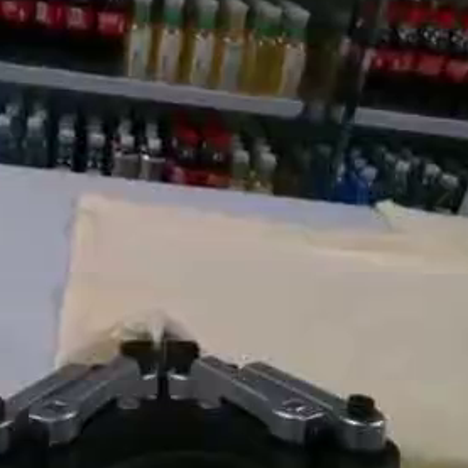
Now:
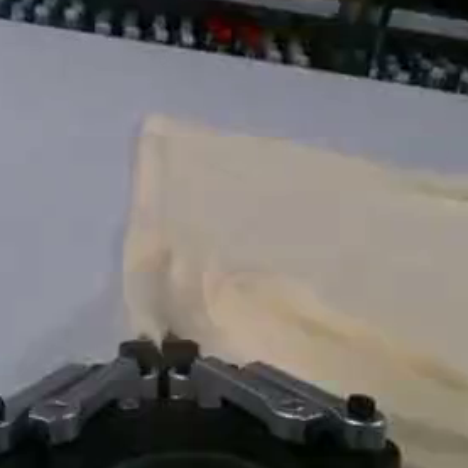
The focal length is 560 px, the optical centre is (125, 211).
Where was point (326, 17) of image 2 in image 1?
[290, 117]
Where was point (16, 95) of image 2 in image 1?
out of view
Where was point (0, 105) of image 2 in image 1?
out of view
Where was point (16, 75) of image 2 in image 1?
out of view
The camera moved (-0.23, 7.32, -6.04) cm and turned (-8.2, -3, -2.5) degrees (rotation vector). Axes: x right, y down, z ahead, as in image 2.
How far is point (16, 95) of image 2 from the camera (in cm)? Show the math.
Match in image 1: out of view, so can't triangulate
Depth ~ 47.5 cm
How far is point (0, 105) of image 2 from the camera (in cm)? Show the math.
Match in image 1: out of view, so can't triangulate
Depth ~ 45.6 cm
